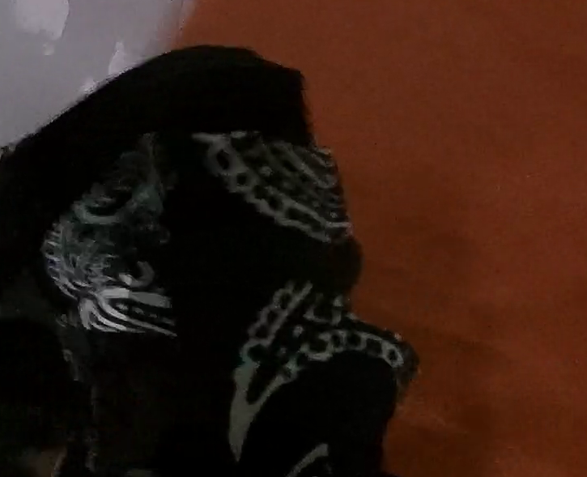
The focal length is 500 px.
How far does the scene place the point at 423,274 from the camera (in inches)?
12.95

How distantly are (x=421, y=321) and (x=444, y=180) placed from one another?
10.1cm

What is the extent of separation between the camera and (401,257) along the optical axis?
1.130 feet

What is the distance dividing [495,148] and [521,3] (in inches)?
5.10

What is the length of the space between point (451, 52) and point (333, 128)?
12.2cm

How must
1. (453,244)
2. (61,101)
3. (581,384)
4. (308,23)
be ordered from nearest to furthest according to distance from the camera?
(581,384)
(453,244)
(308,23)
(61,101)

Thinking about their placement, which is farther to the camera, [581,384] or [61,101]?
[61,101]

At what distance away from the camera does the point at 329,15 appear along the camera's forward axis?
0.470m

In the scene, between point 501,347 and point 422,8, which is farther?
point 422,8

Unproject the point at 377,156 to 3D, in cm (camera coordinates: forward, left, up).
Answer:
(38.5, -6.7, 6.4)

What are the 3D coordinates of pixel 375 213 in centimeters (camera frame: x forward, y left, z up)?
(37.0, -6.1, 1.9)

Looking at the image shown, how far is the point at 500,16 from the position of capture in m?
0.343

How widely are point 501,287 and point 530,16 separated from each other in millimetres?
208

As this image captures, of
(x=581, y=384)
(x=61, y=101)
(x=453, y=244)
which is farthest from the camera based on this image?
(x=61, y=101)

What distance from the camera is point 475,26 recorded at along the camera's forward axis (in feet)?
1.170

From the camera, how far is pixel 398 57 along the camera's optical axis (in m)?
0.400

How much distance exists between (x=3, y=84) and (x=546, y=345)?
0.692m

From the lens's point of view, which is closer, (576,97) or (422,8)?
(576,97)

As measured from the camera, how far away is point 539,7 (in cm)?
32.1

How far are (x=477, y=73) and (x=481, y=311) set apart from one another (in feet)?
0.584

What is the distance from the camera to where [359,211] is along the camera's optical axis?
380mm

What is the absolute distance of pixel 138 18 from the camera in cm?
65.5

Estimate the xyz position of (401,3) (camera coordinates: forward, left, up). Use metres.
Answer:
(0.413, -0.103, 0.214)
